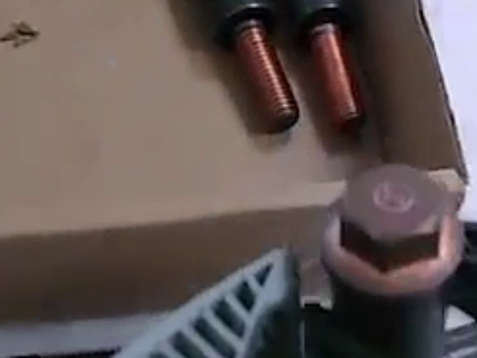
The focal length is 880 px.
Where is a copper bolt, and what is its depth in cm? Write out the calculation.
Position in the image: (254, 49)
Edges: (245, 24), (286, 129)
Size in the image = √((286 − 245)² + (129 − 24)²) = 113 px
True size ≈ 3.1 cm
Depth = focal length × true size ÷ size in the image = 880 × 3.1 ÷ 113 = 24.1 cm
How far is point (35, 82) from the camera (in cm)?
23.2
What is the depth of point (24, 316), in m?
0.190
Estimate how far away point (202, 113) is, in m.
0.236
